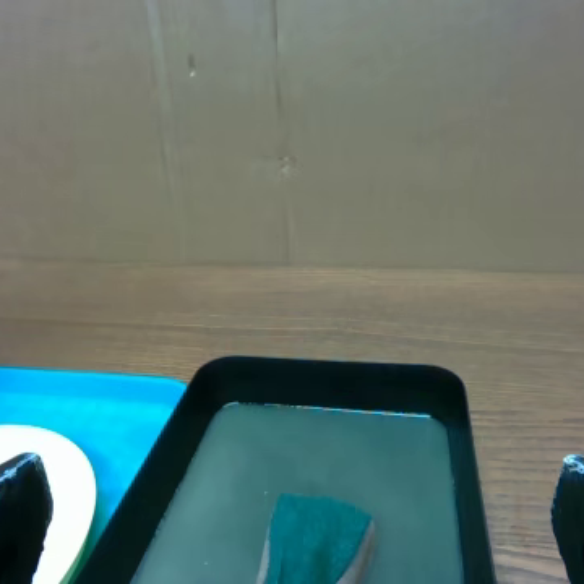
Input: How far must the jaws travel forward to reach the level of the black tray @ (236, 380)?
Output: about 257 millimetres
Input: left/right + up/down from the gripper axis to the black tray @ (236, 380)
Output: left: 48 millimetres; down: 153 millimetres
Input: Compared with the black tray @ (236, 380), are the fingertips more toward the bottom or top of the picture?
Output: bottom
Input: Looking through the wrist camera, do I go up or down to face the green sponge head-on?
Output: down
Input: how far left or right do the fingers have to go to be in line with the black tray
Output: left: 48 millimetres
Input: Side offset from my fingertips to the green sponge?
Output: right: 10 millimetres
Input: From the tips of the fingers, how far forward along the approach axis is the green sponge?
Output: about 112 millimetres
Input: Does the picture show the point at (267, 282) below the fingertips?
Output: no
